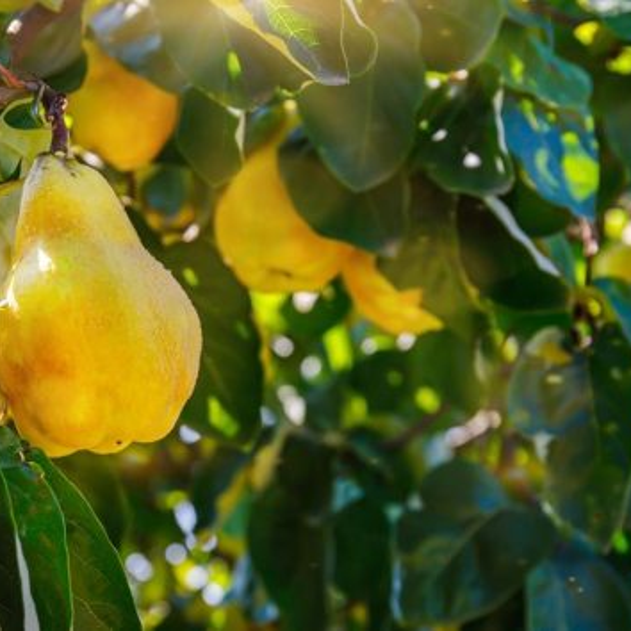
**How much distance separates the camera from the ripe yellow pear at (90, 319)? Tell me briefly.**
It's roughly 0.865 metres from the lens.

